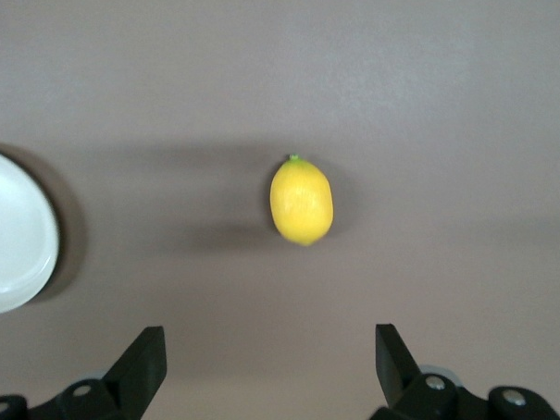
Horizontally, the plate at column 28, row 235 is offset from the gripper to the left.
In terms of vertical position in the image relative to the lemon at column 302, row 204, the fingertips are further down.
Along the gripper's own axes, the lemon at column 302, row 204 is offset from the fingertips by 0.020 meters to the right, 0.032 meters up and 0.192 meters forward.
